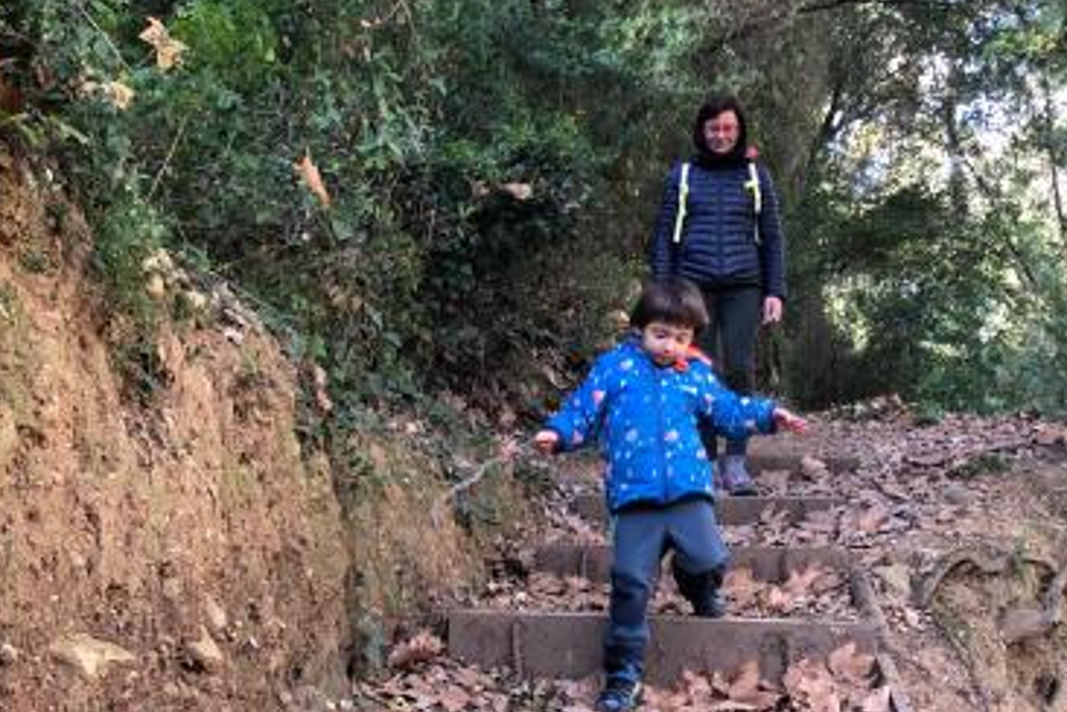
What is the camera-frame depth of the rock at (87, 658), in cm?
305.2
